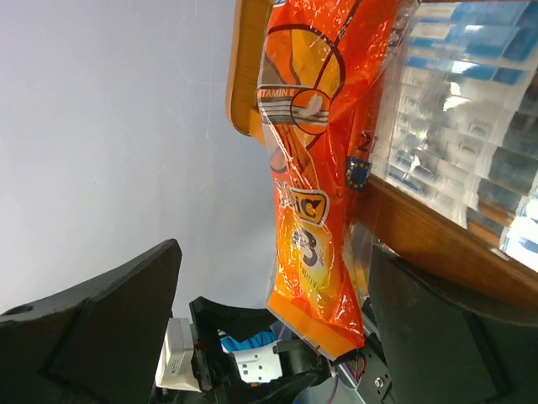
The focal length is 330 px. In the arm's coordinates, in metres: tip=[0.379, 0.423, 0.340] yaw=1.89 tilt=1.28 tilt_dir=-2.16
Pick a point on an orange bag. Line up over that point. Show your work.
Orange bag: pixel (318, 94)
Going straight down, the gripper lands at: (483, 231)
Offset right in the picture ≈ 0.042 m (measured parallel to the ground, though from here the point appears left of the landing spot)
Offset up in the picture ≈ 0.057 m
Picture right, in the arm's axes = (cos(yaw), sin(yaw)) = (cos(1.89), sin(1.89)) = (-0.314, 0.949)
Picture up, in the arm's axes = (-sin(yaw), cos(yaw)) = (-0.949, -0.314)
Move = offset right × picture right + offset up × picture up = 0.042 × (-0.314, 0.949) + 0.057 × (-0.949, -0.314) = (-0.067, 0.022) m
New position = tip + move = (0.379, 0.423) + (-0.067, 0.022) = (0.312, 0.445) m
Length of the move = √((-0.067)² + 0.022²) = 0.071 m
Already lined up (within 0.02 m)? 0.071 ≥ 0.02, so no
